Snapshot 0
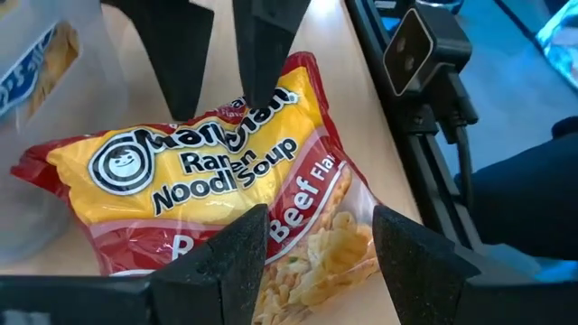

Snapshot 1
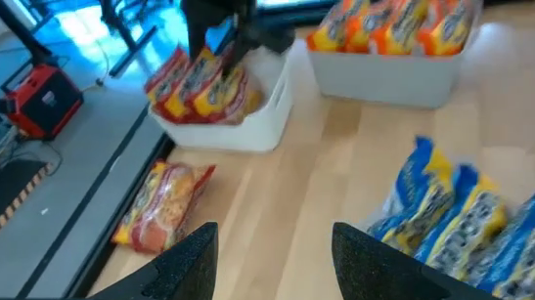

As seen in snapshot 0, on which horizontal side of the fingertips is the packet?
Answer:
left
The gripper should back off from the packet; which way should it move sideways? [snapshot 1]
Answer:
left
